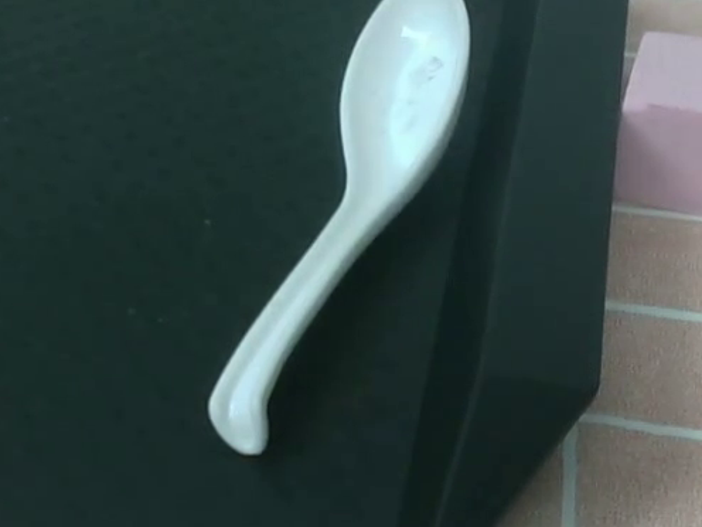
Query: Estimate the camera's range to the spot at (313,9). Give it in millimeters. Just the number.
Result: 443
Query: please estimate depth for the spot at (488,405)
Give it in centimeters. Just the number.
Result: 27.5
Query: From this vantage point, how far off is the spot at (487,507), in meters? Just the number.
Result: 0.267
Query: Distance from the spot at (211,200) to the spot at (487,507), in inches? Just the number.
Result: 5.5
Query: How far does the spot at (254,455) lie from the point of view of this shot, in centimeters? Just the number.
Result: 29.9
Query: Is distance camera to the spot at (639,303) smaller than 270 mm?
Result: no
